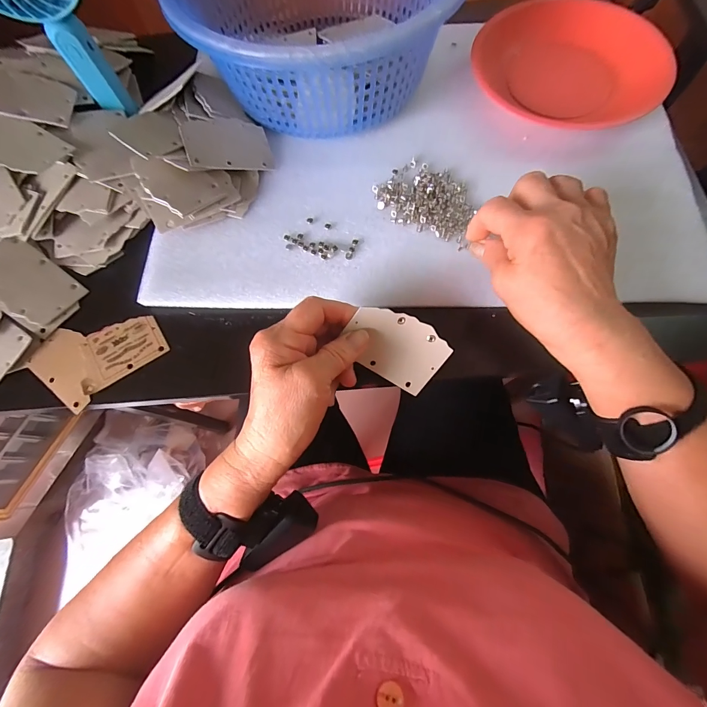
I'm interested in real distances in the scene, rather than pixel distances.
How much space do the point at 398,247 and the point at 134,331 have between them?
25.8 centimetres

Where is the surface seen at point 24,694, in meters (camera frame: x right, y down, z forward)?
(-0.207, 0.215, 0.219)

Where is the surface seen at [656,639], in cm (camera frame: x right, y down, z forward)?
(30.5, 28.7, 35.0)

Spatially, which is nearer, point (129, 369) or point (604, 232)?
point (604, 232)

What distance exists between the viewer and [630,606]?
37.4cm

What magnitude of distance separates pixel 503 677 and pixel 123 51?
0.66m

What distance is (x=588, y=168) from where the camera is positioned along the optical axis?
34.4cm

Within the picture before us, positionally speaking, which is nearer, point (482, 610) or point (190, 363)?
point (482, 610)

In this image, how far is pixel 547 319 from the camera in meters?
0.23

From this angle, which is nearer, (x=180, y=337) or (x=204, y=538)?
(x=204, y=538)

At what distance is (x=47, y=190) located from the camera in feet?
1.08

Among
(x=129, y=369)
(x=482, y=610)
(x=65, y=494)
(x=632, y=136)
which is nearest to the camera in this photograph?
(x=482, y=610)

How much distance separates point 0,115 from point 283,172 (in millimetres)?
261

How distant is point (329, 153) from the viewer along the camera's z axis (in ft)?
1.21

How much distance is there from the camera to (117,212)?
336 millimetres

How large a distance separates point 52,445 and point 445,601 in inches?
39.94

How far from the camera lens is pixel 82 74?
1.054ft

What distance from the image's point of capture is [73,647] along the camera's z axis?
0.767ft

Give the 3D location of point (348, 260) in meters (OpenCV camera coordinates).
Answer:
(-0.005, -0.087, 0.327)

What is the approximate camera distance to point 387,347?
0.28 m

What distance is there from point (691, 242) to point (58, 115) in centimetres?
59.2

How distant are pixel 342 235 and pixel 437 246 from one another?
9.0 centimetres

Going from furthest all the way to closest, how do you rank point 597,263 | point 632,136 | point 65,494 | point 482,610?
point 65,494
point 632,136
point 597,263
point 482,610
